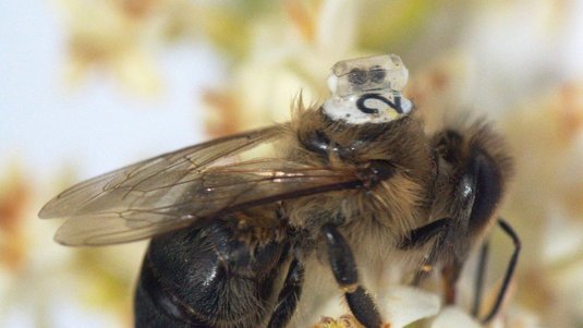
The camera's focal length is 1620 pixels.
Could you tell me how far apart the transparent plastic tracking device near (367, 90) and the bee near (298, 208) really are?

About 4 mm apart.

Could you estimate how far the transparent plastic tracking device near (367, 90) is from the camera?

Roughly 44 mm.

Could you work out the distance between the point at (318, 87) and the point at (421, 226)?

Looks like 9 mm.

